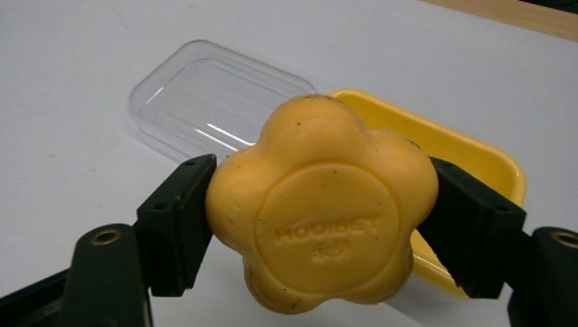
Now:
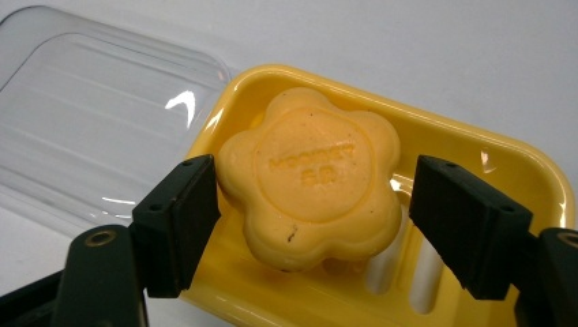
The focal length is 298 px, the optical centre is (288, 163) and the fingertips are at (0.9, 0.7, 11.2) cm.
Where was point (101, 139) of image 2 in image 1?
[224, 122]
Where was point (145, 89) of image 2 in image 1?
[256, 97]
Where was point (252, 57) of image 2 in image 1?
[334, 84]
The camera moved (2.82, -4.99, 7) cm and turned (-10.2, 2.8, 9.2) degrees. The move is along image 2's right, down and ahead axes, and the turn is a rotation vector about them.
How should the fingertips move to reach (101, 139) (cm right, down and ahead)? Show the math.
Same point in image 1: (224, 122)
Lens distortion: small
With the camera's turn undone = (224, 122) rotated by (10.2, -2.8, -9.2) degrees = (195, 78)
Parallax in x = 195 − 101 = 94 px
Pixels from centre = 195 − 288 = -93 px
Depth = (focal length × move right − pixels from centre × move ahead) / parallax = (298 × 2.82 − (-93) × 7) / 94 = (840.36 − (-651)) / 94 = 1491.36 / 94 = 15.9 cm
Right of the camera = (x − centre x) × depth / focal length = (101 − 288) × 15.9 / 298 = -10.0 cm
Down from the camera = (y − centre y) × depth / focal length = (139 − 163) × 15.9 / 298 = -1.3 cm
Offset = (right, down, depth) − fingertips = (-10.0, -1.3, 15.9) − (0.9, 0.7, 11.2) = (-10.9, -2.0, 4.7) cm
Is that point where the fingertips would close? no
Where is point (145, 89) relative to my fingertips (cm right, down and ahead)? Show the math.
Same point in image 1: (256, 97)
Lens distortion: small
With the camera's turn undone = (256, 97) rotated by (10.2, -2.8, -9.2) degrees = (224, 46)
Parallax in x = 224 − 145 = 79 px
Pixels from centre = 224 − 288 = -64 px
Depth = (focal length × move right − pixels from centre × move ahead) / parallax = (298 × 2.82 − (-64) × 7) / 79 = (840.36 − (-448)) / 79 = 1288.36 / 79 = 16.3 cm
Right of the camera = (x − centre x) × depth / focal length = (145 − 288) × 16.3 / 298 = -7.8 cm
Down from the camera = (y − centre y) × depth / focal length = (89 − 163) × 16.3 / 298 = -4.0 cm
Offset = (right, down, depth) − fingertips = (-7.8, -4.0, 16.3) − (0.9, 0.7, 11.2) = (-8.7, -4.7, 5.1) cm
Is that point where the fingertips would close? no
